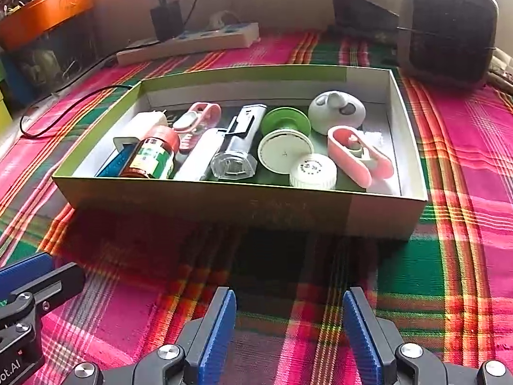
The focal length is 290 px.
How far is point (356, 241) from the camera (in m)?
0.157
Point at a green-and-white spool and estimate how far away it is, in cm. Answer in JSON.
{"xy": [286, 136], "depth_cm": 16.6}
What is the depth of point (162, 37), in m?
0.397
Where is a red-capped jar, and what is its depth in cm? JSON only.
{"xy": [153, 155], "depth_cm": 16.8}
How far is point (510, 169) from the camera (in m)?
0.192
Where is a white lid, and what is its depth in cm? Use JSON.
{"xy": [313, 172], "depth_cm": 16.4}
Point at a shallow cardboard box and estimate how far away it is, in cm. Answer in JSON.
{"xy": [241, 207], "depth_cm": 15.3}
